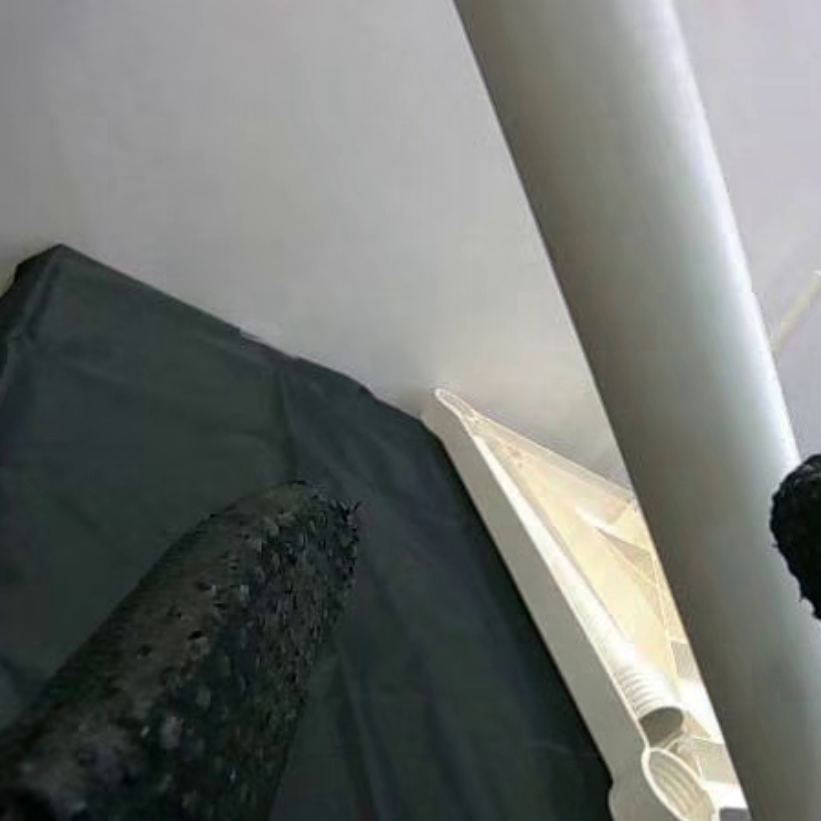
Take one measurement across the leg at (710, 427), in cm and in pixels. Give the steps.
Real size ≈ 3.0 cm
Edge pixels: (624, 459), (784, 401)
Apparent size = sqrt((784 - 624)^2 + (459 - 401)^2) = 170 px
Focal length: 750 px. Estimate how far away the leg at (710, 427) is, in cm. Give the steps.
Distance = focal length * real size / apparent size = 750 * 3.0 / 170 = 13.2 cm
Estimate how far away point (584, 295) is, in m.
0.129
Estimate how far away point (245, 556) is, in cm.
7.3
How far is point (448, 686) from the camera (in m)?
0.414
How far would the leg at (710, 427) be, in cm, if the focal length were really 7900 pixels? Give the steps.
Distance = focal length * real size / apparent size = 7900 * 3.0 / 170 = 139.4 cm
